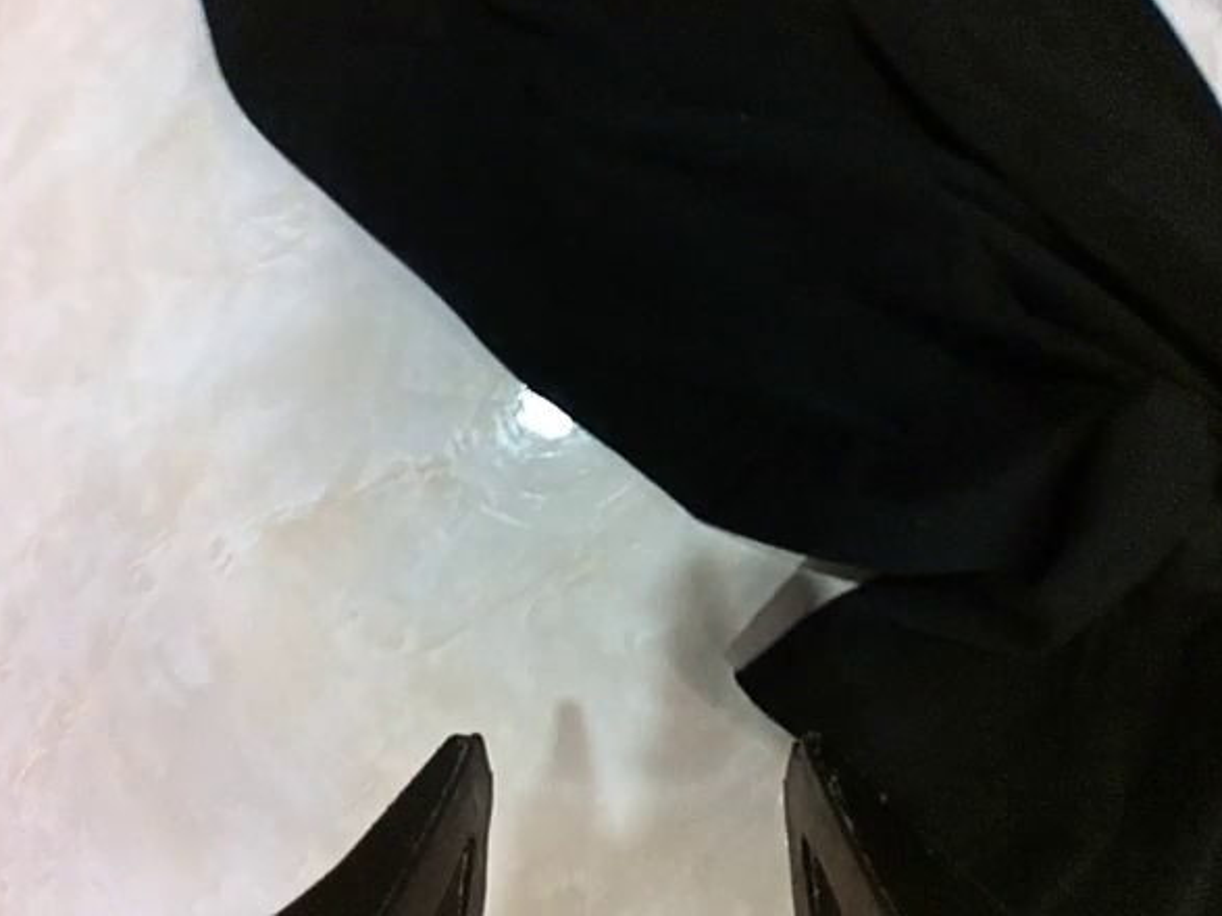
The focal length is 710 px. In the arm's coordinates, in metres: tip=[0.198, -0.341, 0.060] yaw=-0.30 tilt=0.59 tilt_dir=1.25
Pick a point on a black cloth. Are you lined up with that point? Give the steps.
Black cloth: pixel (852, 271)
Spot straight below the gripper: (633, 681)
Offset right in the image ≈ 0.050 m
Offset up in the image ≈ 0.094 m
Image right, in the arm's axes = (cos(yaw), sin(yaw)) = (cos(-0.30), sin(-0.30)) = (0.955, -0.296)
Image up, in the arm's axes = (-sin(yaw), cos(yaw)) = (0.296, 0.955)
Move = offset right · image right + offset up · image up = 0.050 · (0.955, -0.296) + 0.094 · (0.296, 0.955) = (0.076, 0.075) m
New position = tip + move = (0.198, -0.341) + (0.076, 0.075) = (0.274, -0.266) m
Distance to move = √(0.076² + 0.075²) = 0.107 m
Lined up (within 0.02 m)? 0.107 ≥ 0.02, so no
